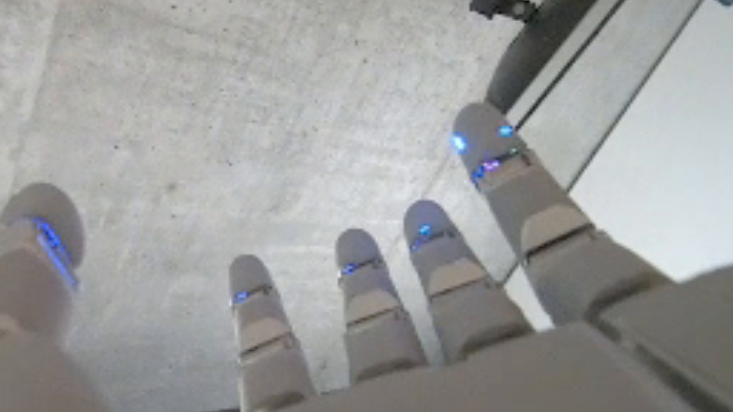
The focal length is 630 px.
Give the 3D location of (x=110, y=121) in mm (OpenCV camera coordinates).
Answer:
(-463, -141, 1074)

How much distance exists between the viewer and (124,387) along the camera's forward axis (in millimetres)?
1507

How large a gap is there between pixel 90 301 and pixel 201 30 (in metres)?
0.59

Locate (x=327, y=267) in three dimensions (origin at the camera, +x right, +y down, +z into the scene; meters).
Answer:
(-0.120, 0.157, 1.774)

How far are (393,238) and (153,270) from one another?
78.1 centimetres

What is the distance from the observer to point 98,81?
1015mm

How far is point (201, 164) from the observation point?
1274 millimetres

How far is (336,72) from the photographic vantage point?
138.4cm

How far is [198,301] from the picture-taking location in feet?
4.96

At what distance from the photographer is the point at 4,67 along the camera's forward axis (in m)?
0.89

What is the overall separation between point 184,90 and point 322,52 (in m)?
0.32

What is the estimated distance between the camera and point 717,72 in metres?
2.13

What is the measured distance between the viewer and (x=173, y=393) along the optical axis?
165.4 cm

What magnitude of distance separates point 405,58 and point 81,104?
0.76 m

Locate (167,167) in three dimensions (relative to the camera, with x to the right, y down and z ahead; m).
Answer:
(-0.401, -0.071, 1.216)

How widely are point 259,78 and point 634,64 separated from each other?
1366mm

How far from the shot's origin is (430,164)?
1802 mm
